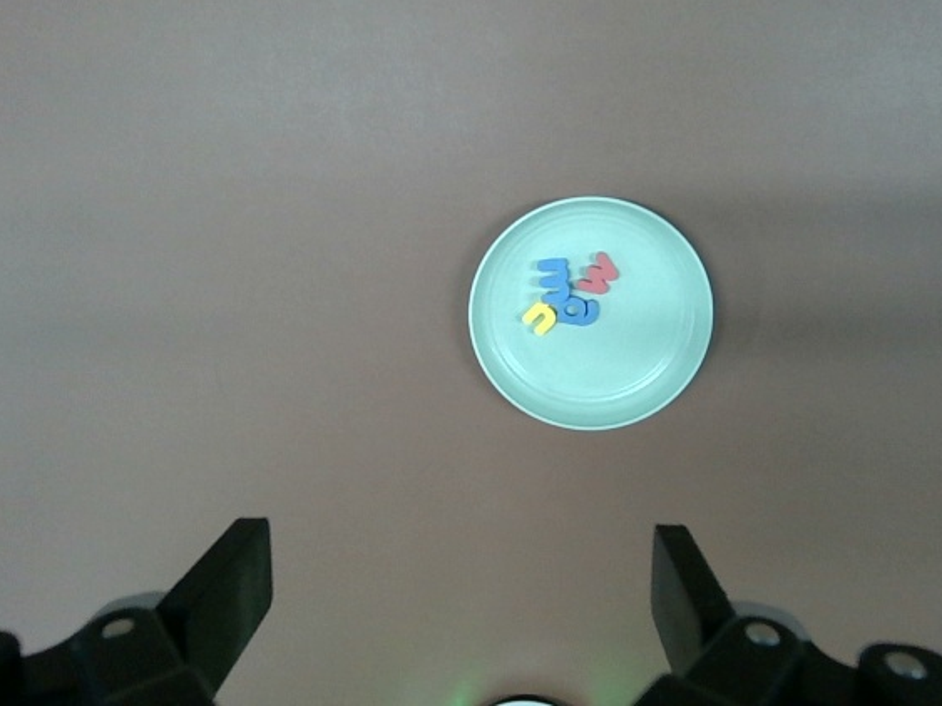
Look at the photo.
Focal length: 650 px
Query: gap between jaw tips and the green plate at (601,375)? A rough figure will do. Don't use digits.
Result: Forty-one centimetres
